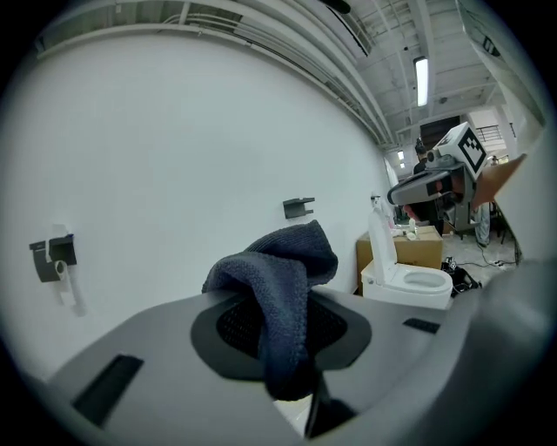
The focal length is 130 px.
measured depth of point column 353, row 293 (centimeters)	119.3
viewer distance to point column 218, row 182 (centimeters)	50.7
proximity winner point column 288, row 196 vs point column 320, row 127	point column 288, row 196
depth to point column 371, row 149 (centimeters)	224.6
